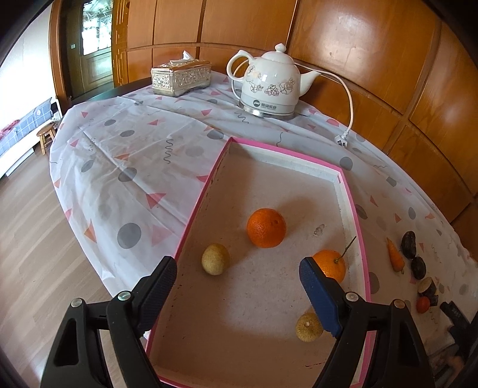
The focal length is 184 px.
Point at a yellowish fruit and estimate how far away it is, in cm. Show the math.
Pixel: (215, 258)
Edge pixels: (205, 271), (225, 247)
Span in pixels = √((225 - 205)² + (271 - 247)²) = 31 px
Physical span ≈ 2.7 cm
Distance from the camera = focal length × physical span / span in pixels = 184 × 2.7 / 31 = 16.0 cm
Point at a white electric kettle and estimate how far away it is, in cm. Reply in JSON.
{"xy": [271, 85], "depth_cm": 34.3}
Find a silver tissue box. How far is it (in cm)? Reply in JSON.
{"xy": [181, 77], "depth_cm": 41.5}
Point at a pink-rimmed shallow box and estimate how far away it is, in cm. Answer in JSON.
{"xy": [355, 221], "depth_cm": 19.6}
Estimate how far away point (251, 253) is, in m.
0.18
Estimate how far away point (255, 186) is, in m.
0.24
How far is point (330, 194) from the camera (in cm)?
25.7
